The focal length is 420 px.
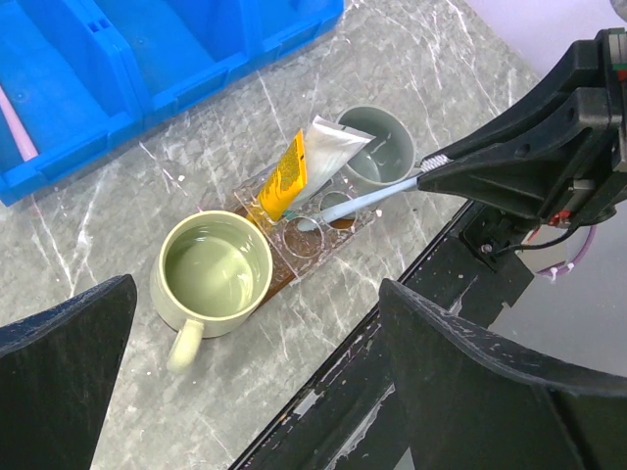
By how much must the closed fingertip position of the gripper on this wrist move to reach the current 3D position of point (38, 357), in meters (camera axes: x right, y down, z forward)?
(-0.037, 0.007, -0.065)

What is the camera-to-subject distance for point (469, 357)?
0.08 m

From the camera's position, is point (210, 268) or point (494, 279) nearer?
point (210, 268)

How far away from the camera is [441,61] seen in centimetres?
67.1

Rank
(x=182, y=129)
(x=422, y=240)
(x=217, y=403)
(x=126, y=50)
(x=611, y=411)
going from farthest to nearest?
1. (x=422, y=240)
2. (x=182, y=129)
3. (x=217, y=403)
4. (x=126, y=50)
5. (x=611, y=411)

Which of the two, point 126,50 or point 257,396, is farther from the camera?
point 257,396

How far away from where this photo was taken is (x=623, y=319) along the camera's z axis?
24.78 inches

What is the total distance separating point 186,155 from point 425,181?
28.3 centimetres

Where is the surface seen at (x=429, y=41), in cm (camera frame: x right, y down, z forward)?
(17.9, -30.1, 67.5)

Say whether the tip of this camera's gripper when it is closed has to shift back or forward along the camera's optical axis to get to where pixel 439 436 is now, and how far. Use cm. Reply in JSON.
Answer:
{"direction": "back", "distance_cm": 5.0}

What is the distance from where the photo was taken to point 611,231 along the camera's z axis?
0.68 m

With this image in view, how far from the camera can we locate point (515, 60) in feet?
2.42

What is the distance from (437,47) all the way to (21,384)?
725 millimetres

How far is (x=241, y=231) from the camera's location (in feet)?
1.20

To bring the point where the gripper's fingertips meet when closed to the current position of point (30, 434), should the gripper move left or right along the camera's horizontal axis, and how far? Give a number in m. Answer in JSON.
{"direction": "left", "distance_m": 0.037}

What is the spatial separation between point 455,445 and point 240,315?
25.1cm

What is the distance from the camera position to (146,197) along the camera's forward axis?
441 mm

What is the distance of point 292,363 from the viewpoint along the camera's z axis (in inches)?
17.48

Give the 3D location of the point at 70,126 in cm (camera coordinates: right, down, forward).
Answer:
(-26.2, -11.7, 43.0)

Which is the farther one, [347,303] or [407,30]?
[407,30]

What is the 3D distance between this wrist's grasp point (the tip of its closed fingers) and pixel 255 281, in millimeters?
230

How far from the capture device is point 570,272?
62.1cm

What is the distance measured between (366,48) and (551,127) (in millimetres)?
446

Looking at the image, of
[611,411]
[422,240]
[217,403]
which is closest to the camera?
[611,411]

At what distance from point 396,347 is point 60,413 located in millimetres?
92

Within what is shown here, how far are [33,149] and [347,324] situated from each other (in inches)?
14.97

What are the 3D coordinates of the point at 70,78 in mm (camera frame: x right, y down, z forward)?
(-272, -175, 447)
